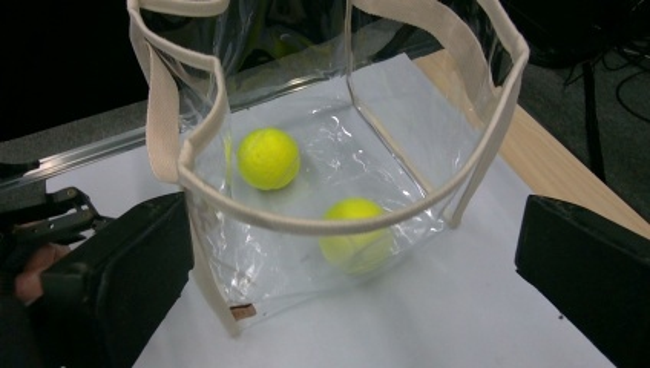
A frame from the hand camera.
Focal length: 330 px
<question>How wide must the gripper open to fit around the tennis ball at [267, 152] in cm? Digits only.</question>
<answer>6.3</answer>
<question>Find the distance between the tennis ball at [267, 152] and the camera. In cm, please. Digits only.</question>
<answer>33.1</answer>
